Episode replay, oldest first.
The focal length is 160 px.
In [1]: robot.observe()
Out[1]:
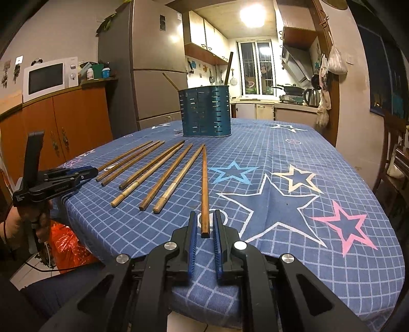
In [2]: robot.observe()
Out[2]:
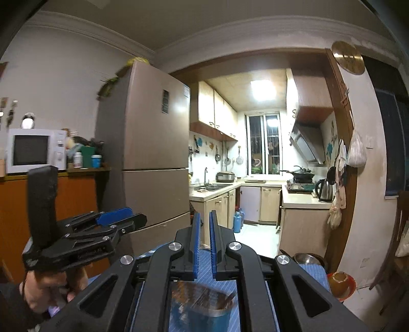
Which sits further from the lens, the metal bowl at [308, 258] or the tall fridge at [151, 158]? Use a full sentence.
When the tall fridge at [151, 158] and the metal bowl at [308, 258] are compared by camera distance, the farther is the metal bowl.
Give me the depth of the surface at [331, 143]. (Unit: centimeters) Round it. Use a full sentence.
The estimated depth of the surface at [331, 143] from the camera is 122 cm.
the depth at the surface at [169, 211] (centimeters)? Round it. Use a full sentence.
The z-distance from the camera to the surface at [169, 211] is 104 cm.
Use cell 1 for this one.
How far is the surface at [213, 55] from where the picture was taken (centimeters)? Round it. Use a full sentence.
The scene depth at the surface at [213, 55] is 208 cm.
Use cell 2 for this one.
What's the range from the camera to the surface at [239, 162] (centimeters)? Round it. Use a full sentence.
The distance between the lens and the surface at [239, 162] is 331 cm.
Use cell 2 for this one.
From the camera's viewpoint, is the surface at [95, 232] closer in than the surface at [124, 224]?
Yes.
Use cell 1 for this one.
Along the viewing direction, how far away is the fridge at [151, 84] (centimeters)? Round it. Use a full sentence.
In camera coordinates, the fridge at [151, 84] has a depth of 90 cm.
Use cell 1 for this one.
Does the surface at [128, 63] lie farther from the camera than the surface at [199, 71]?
No.
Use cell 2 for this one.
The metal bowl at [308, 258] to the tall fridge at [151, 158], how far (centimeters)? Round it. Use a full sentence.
Taking depth into account, the metal bowl at [308, 258] and the tall fridge at [151, 158] are 153 cm apart.
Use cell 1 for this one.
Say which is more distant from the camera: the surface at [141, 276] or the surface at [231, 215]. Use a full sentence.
Depth comparison of the surface at [141, 276] and the surface at [231, 215]: the farther is the surface at [231, 215].
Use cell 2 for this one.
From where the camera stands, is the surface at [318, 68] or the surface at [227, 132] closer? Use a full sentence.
Comparing the surface at [318, 68] with the surface at [227, 132], the nearer to the camera is the surface at [318, 68].
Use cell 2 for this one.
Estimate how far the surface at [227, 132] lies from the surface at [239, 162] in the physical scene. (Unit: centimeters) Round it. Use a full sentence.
The distance from the surface at [239, 162] to the surface at [227, 132] is 88 cm.
